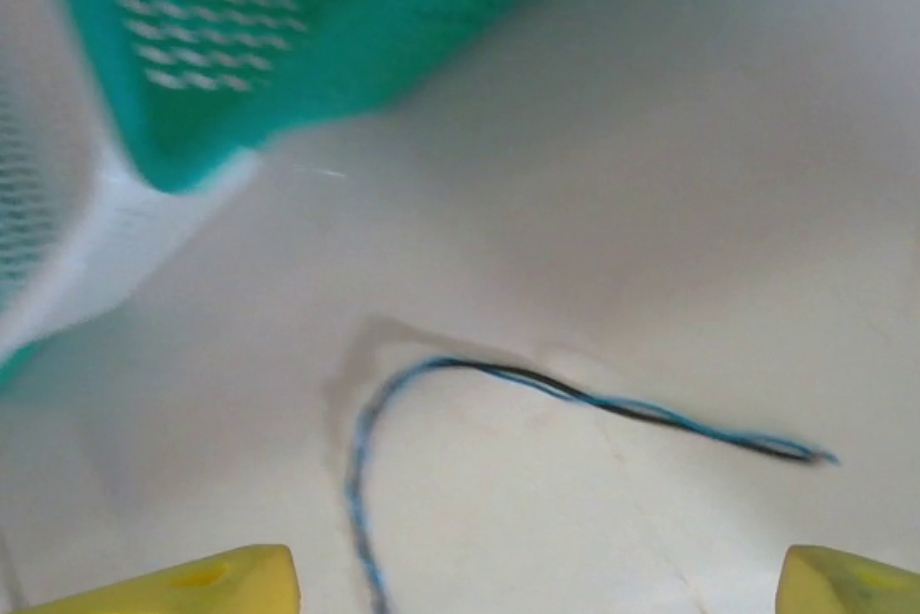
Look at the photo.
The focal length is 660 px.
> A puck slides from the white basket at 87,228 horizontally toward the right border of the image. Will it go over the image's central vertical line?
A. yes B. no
A.
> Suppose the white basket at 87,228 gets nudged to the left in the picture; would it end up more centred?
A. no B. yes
A.
